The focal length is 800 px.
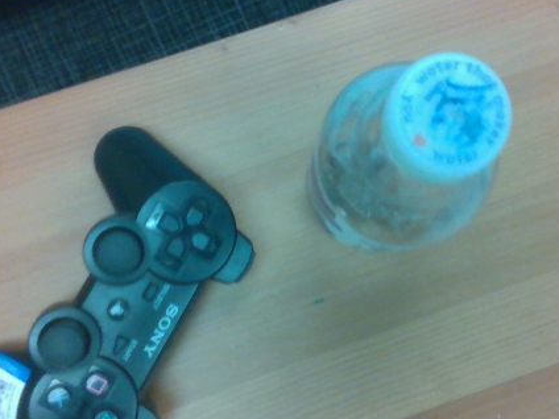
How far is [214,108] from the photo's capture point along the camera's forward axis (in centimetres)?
42.1

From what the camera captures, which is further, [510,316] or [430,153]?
[510,316]

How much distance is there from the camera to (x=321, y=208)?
0.357 m

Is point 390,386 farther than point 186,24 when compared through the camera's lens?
No

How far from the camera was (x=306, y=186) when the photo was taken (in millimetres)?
415

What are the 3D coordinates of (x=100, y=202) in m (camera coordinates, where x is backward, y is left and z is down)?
(-0.415, 0.091, -0.004)

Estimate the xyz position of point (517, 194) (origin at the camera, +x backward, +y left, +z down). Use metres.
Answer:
(-0.418, -0.126, -0.008)

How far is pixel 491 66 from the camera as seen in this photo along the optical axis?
1.390 ft

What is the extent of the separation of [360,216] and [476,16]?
181 mm

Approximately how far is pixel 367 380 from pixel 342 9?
195 mm

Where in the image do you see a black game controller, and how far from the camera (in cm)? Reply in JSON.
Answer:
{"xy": [136, 298], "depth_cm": 37.2}

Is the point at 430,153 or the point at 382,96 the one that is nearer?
the point at 430,153

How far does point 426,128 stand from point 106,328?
20.9 centimetres

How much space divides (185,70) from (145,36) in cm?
53.2

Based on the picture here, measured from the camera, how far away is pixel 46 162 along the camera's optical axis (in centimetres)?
41.7

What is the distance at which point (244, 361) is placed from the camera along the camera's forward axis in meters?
0.408

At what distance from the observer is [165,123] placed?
42.0 cm

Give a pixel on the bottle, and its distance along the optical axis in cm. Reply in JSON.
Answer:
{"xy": [413, 160], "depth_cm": 21.9}

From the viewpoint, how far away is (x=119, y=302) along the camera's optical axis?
371 mm
